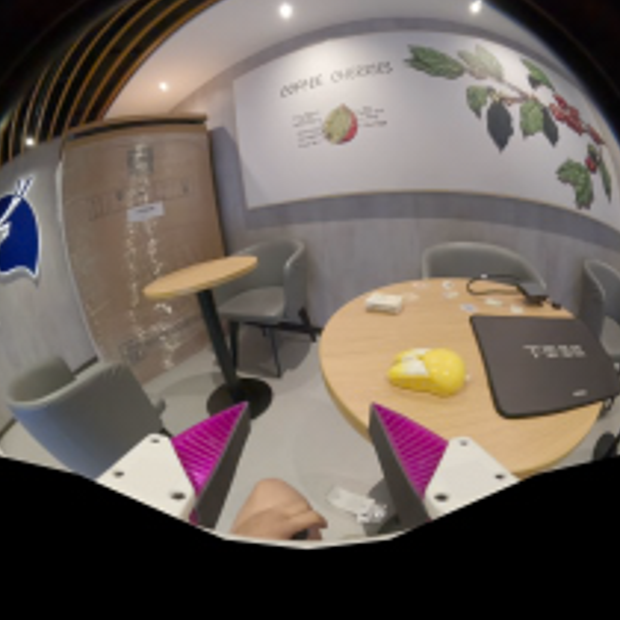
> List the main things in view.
There are two round wooden tables, grey chairs, a yellow object, a dark mat, a cable, a wall poster with plants, and gripper jaws.
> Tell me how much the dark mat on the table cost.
Can't tell from the photo.
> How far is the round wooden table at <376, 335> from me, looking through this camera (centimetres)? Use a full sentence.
The round wooden table at <376, 335> sits 40.1 cm from the camera.
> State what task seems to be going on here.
Possibly picking up the yellow object
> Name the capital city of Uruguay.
Montevideo
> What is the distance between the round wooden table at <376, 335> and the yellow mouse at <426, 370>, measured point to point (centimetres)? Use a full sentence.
The direct distance between the round wooden table at <376, 335> and the yellow mouse at <426, 370> works out to 14.8 cm.
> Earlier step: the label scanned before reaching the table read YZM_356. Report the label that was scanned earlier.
The label scanned earlier read YZM_356.
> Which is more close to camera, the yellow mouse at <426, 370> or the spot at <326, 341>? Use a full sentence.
Of the yellow mouse at <426, 370> and the spot at <326, 341>, the camera is closer to the yellow mouse at <426, 370>.
